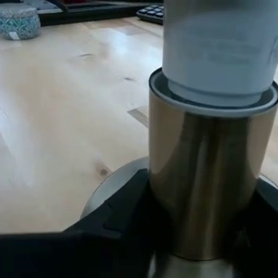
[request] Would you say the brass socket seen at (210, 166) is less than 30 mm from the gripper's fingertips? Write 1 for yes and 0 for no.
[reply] 0
